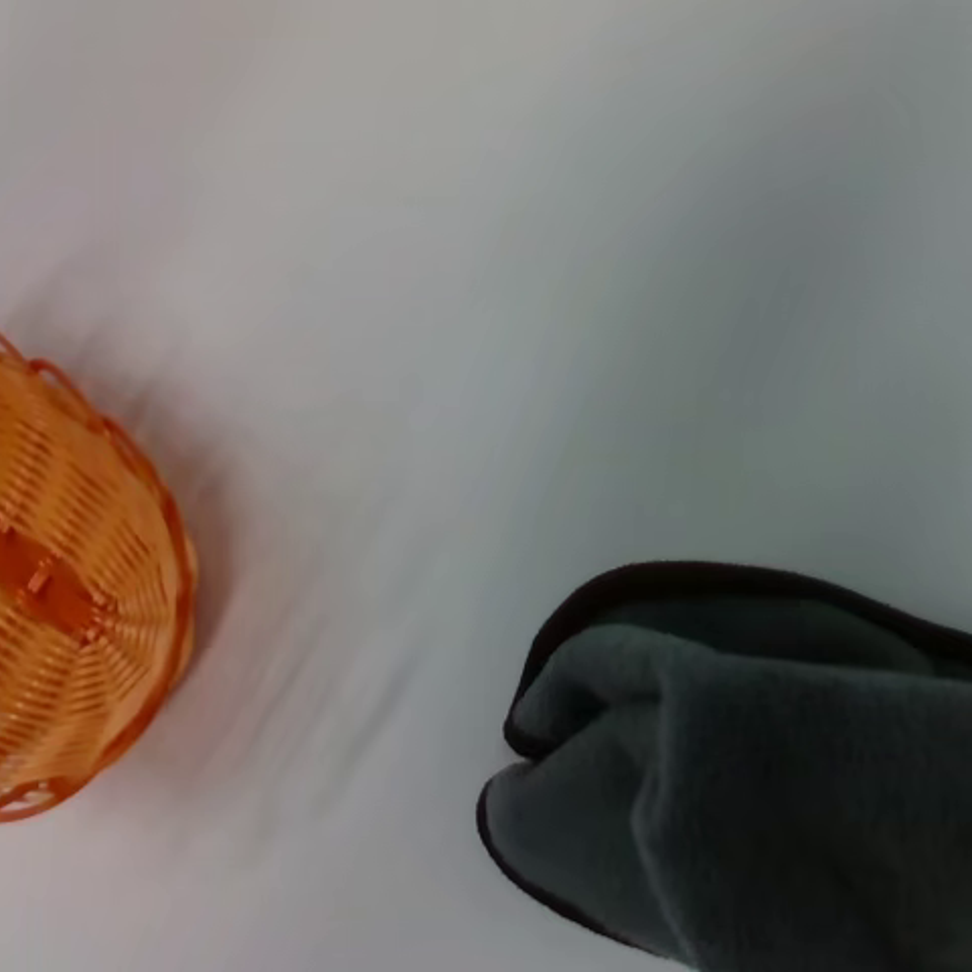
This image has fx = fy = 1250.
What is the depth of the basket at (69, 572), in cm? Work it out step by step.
Actual size ≈ 11.9 cm
Edges: (68, 381), (68, 796)
Size in the image = 796 − 381 = 415 px
Distance = focal length × actual size / size in the image = 1250 × 11.9 / 415 = 35.8 cm
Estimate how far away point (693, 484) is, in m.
0.340
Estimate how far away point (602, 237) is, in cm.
34.5
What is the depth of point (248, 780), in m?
0.353
